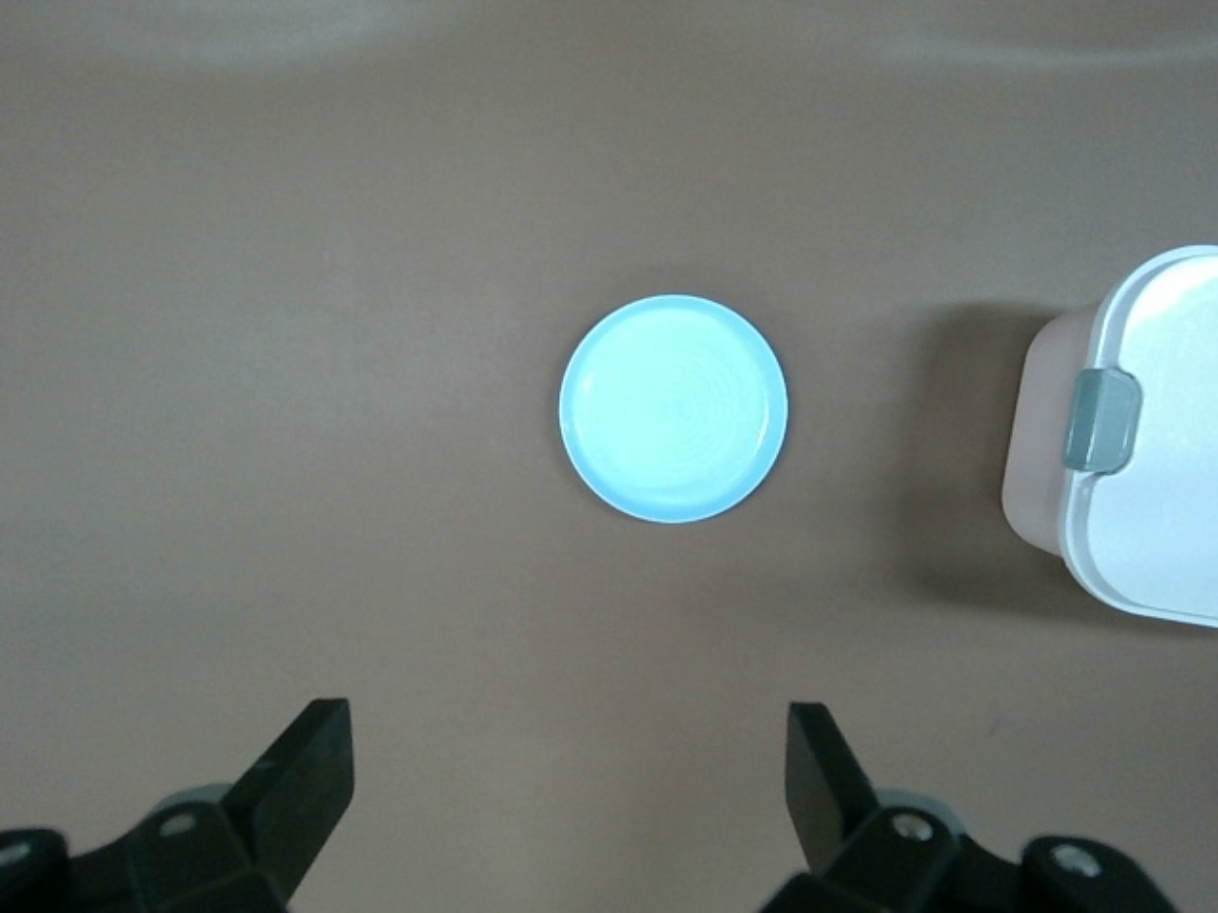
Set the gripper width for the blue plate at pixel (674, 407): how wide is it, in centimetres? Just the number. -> 18.9
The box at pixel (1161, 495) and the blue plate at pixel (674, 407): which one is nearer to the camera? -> box
